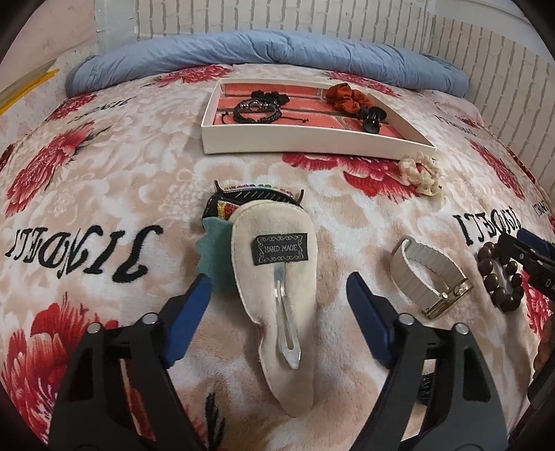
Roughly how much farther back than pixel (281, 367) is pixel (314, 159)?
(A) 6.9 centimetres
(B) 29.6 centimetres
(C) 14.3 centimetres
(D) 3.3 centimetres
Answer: (C) 14.3 centimetres
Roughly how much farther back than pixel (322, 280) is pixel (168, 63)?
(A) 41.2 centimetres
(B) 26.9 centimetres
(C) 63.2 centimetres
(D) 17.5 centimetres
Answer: (A) 41.2 centimetres
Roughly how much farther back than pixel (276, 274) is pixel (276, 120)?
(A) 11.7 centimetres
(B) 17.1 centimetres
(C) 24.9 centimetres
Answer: (B) 17.1 centimetres
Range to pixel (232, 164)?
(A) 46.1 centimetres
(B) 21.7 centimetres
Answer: (B) 21.7 centimetres
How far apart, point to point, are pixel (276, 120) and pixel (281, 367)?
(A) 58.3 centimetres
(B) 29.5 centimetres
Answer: (B) 29.5 centimetres
